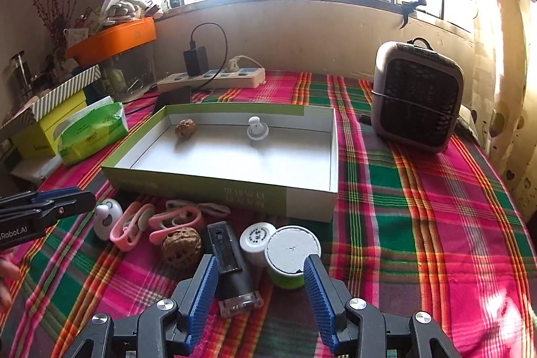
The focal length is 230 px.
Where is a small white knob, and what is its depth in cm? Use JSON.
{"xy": [257, 130], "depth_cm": 25.8}
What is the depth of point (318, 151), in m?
0.248
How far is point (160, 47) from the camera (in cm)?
53.0
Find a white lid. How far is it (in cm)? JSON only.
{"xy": [290, 254], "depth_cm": 13.2}
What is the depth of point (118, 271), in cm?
16.2
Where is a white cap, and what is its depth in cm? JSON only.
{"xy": [257, 238], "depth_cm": 15.5}
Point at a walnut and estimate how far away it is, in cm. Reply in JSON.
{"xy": [185, 127], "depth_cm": 27.2}
